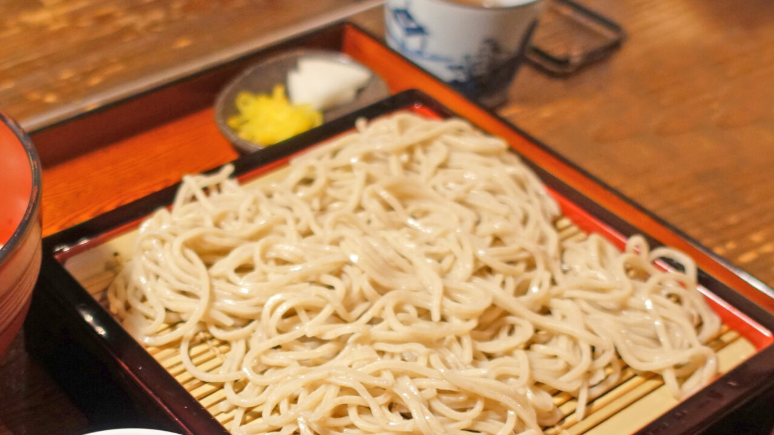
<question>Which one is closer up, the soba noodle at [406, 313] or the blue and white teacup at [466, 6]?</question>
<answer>The soba noodle</answer>
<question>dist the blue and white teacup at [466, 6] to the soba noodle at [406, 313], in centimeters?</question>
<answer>16.6 cm</answer>
